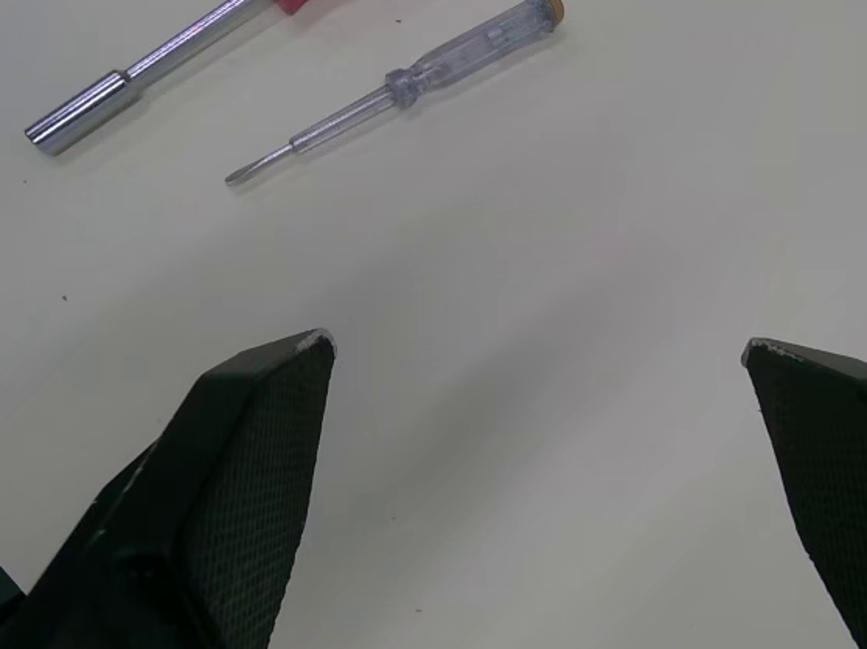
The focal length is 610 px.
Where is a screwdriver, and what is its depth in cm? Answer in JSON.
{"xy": [533, 19], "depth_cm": 21.5}
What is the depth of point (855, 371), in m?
0.077
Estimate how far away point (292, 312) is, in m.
0.193
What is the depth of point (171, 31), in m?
0.198
